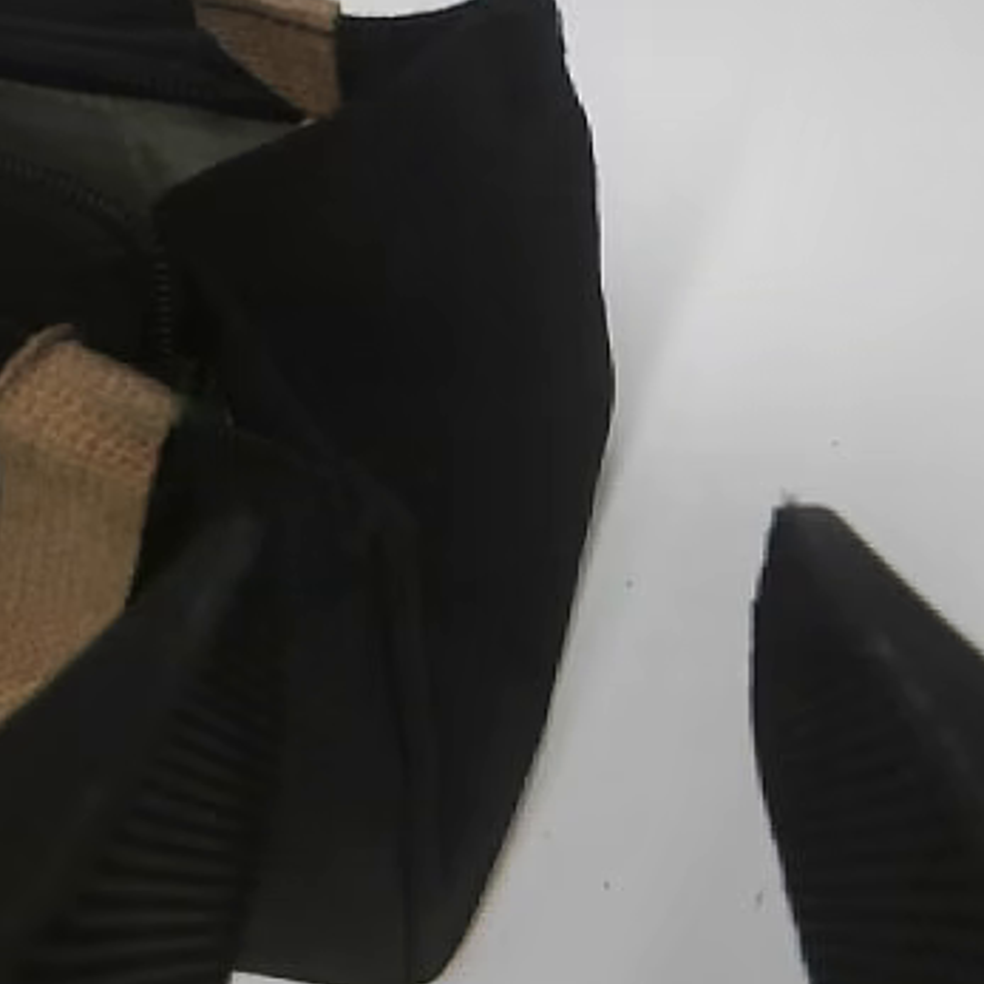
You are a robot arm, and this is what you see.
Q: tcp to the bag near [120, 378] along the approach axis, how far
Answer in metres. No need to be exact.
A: It's 0.07 m.
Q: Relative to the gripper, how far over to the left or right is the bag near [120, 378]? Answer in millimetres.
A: Close to 53 mm left.
